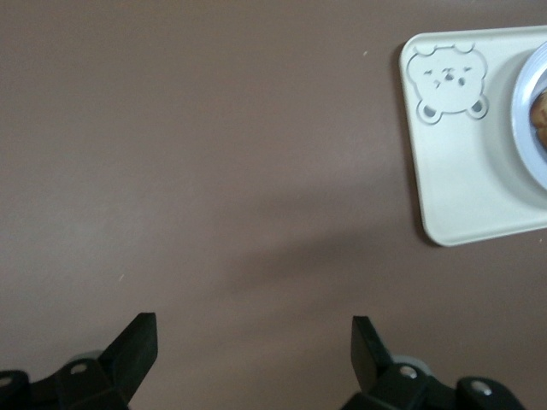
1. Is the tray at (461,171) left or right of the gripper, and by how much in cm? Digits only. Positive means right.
+25.2
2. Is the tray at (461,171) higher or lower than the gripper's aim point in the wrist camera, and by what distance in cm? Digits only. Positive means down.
-8.7
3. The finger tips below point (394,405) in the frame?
no
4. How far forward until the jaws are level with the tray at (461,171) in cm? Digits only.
27.4
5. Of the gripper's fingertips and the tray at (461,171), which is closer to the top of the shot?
the tray at (461,171)
